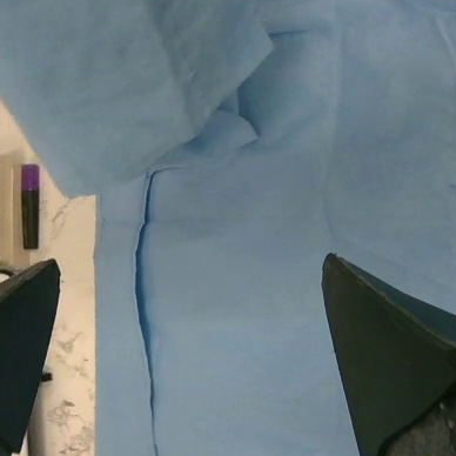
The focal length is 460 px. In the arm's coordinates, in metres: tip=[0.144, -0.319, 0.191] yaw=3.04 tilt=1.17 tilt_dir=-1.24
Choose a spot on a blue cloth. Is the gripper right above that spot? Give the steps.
Blue cloth: pixel (364, 143)
Where the gripper would land: (400, 264)
Gap right in the picture ≈ -0.017 m
Gap up in the picture ≈ 0.076 m
Picture right, in the arm's axes = (cos(yaw), sin(yaw)) = (cos(3.04), sin(3.04)) = (-0.995, 0.101)
Picture up, in the arm's axes = (-sin(yaw), cos(yaw)) = (-0.101, -0.995)
Move = gap right × picture right + gap up × picture up = -0.017 × (-0.995, 0.101) + 0.076 × (-0.101, -0.995) = (0.009, -0.077) m
Target = tip + move = (0.144, -0.319) + (0.009, -0.077) = (0.153, -0.396) m
Length of the move = √(0.009² + (-0.077)²) = 0.078 m
Lined up (within 0.02 m)? 0.078 ≥ 0.02, so no
